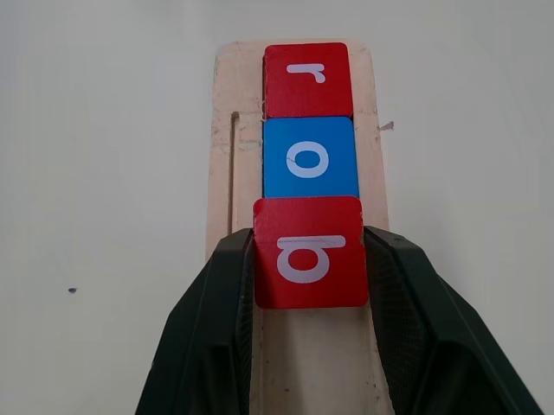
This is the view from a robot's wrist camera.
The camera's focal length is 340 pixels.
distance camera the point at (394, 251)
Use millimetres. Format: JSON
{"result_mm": 76}
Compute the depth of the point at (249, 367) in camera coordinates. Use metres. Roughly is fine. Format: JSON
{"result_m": 0.07}
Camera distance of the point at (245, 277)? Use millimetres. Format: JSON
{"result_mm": 72}
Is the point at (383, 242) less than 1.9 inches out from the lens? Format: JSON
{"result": false}
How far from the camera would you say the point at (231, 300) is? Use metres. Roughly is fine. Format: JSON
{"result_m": 0.06}
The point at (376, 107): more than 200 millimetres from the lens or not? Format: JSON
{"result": false}
